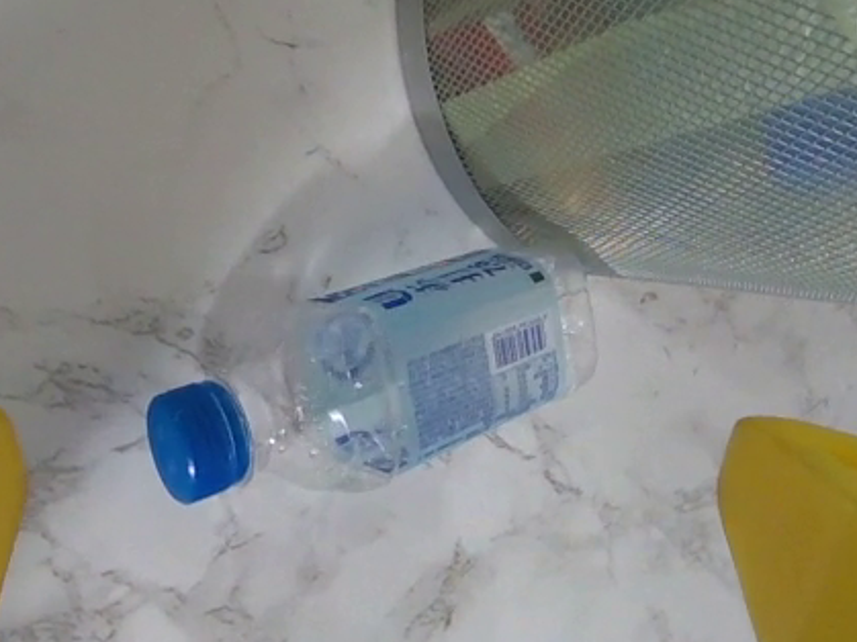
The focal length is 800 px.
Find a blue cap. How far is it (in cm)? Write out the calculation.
Position in the image: (199, 438)
Edges: (184, 388), (216, 493)
Span in pixels = sqrt((216 - 184)^2 + (493 - 388)^2) = 110 px
Actual span ≈ 3.0 cm
Depth = focal length * actual span / span in pixels = 800 * 3.0 / 110 = 21.8 cm
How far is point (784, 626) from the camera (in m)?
0.08
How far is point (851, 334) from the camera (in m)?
0.56
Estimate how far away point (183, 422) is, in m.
0.22
